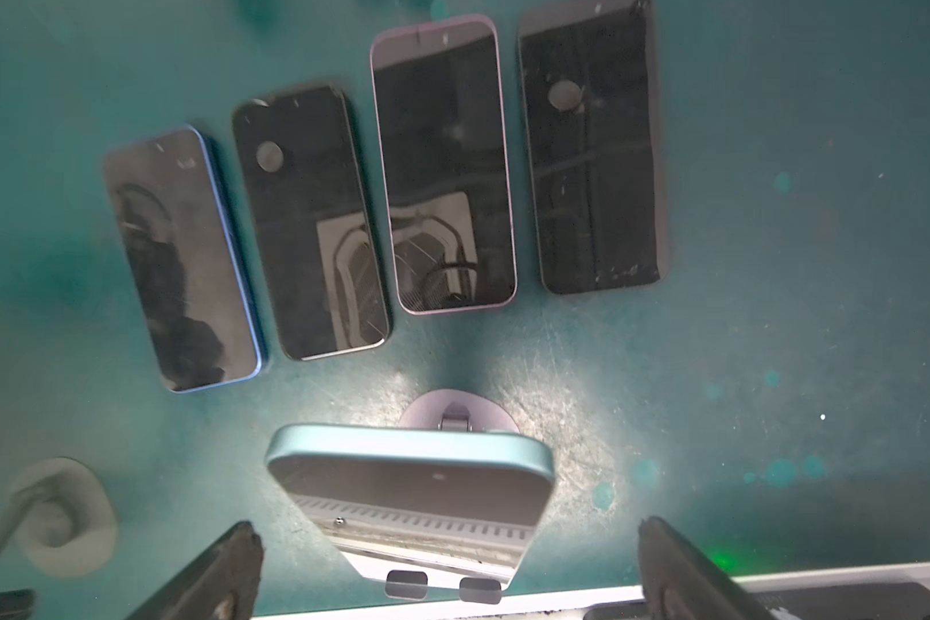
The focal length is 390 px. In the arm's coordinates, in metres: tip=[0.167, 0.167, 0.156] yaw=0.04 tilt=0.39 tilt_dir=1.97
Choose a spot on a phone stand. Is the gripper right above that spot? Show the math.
Phone stand: at (456, 409)
Spot straight below the gripper: (475, 386)
Gap right in the picture ≈ -0.012 m
Gap up in the picture ≈ -0.015 m
Picture right, in the arm's axes = (cos(yaw), sin(yaw)) = (cos(0.04), sin(0.04)) = (0.999, 0.040)
Picture up, in the arm's axes = (-sin(yaw), cos(yaw)) = (-0.040, 0.999)
Move = gap right · picture right + gap up · picture up = -0.012 · (0.999, 0.040) + (-0.015) · (-0.040, 0.999) = (-0.011, -0.015) m
Goal = tip + move = (0.167, 0.167) + (-0.011, -0.015) = (0.156, 0.152) m
Distance to move = √((-0.011)² + (-0.015)²) = 0.019 m
Lined up (within 0.02 m)? 0.019 < 0.02, so yes
